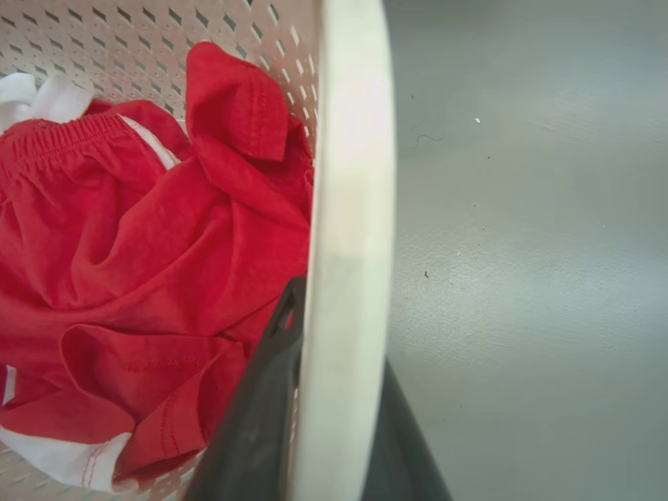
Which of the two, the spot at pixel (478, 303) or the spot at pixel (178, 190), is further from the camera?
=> The spot at pixel (478, 303) is the farther one.
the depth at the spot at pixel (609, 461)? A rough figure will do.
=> Estimated at 18 centimetres.
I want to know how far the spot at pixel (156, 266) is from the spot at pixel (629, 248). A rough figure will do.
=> About 25 centimetres apart.
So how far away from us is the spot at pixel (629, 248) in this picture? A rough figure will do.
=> Maybe 19 centimetres.
